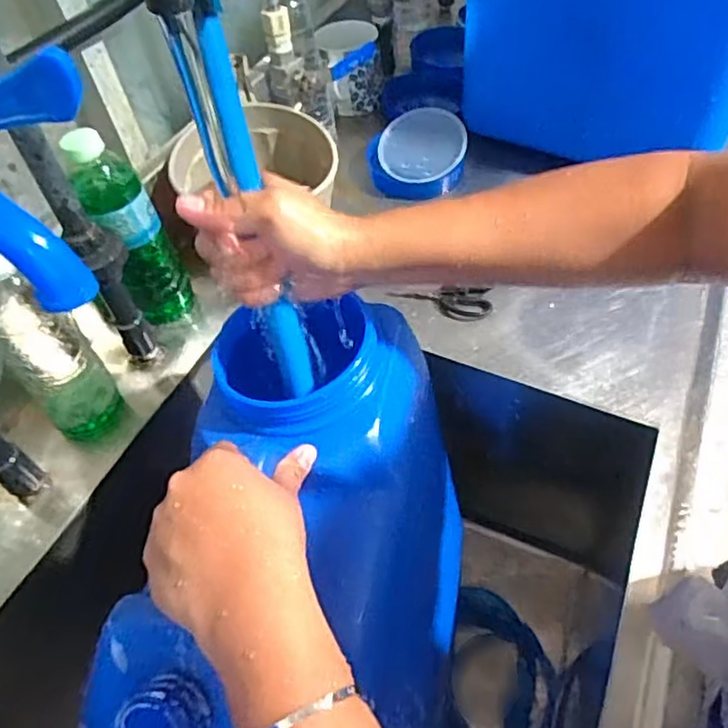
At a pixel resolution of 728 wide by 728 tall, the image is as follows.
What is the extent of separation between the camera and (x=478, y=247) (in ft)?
1.249

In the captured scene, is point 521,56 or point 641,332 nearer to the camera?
point 641,332

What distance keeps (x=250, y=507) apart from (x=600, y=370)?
1.249ft

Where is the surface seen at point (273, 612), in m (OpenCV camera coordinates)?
(-0.039, 0.108, 0.292)

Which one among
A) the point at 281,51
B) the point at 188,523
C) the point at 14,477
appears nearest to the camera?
the point at 188,523

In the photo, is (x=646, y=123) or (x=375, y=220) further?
(x=646, y=123)

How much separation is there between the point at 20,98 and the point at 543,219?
0.906 ft

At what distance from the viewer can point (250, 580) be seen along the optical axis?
305 millimetres

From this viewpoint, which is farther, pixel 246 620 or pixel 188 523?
pixel 188 523

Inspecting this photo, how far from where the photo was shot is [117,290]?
1.814ft

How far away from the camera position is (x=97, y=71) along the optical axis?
657mm

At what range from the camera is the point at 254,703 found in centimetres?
27.2

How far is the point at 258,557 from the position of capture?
12.35 inches

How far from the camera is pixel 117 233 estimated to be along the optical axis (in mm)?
557

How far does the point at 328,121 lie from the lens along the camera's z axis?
83.0 cm

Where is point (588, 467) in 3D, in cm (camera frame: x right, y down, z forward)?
(28.1, 12.5, 77.5)

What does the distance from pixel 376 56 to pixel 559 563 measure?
0.703m

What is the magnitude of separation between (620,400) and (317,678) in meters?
0.391

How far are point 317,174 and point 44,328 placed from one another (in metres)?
0.320

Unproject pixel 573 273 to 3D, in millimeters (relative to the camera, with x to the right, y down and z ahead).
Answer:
(134, -59, 386)

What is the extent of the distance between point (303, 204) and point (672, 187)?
220 mm

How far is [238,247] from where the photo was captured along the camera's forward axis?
1.241 ft

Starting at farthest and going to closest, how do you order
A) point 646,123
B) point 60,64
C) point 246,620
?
point 646,123, point 246,620, point 60,64
